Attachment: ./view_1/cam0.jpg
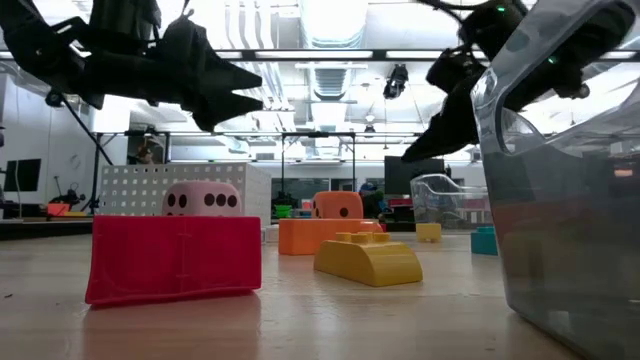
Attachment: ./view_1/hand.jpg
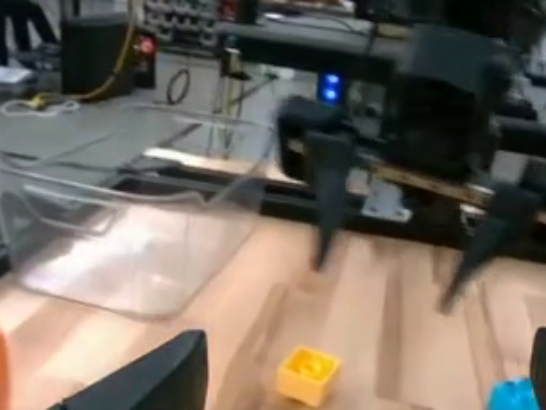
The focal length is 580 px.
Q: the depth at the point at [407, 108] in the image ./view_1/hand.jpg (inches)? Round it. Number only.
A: 13
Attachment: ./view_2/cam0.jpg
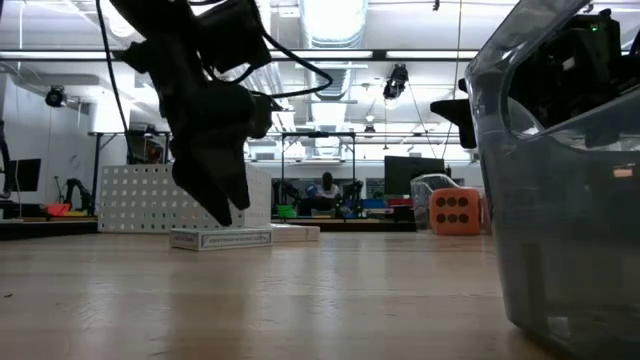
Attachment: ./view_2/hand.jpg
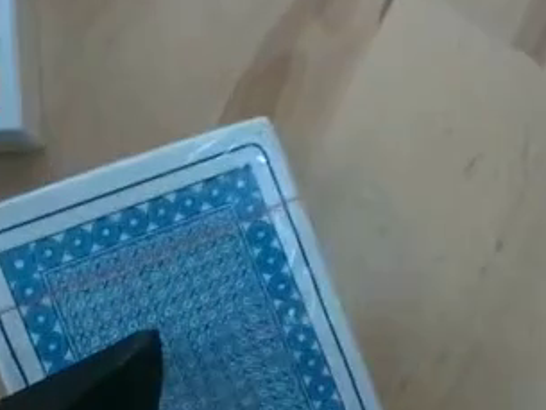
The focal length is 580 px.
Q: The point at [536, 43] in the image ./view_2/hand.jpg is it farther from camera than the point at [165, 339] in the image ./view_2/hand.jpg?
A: yes
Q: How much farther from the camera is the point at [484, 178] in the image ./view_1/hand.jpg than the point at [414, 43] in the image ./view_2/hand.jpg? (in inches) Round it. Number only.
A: 7
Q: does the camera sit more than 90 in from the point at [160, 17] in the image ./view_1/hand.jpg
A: yes
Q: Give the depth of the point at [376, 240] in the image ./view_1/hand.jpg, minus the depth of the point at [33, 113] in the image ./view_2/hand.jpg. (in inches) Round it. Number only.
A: 19
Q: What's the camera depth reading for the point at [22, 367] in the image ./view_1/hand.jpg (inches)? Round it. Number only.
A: 15
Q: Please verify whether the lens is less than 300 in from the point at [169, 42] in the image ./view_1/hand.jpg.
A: yes
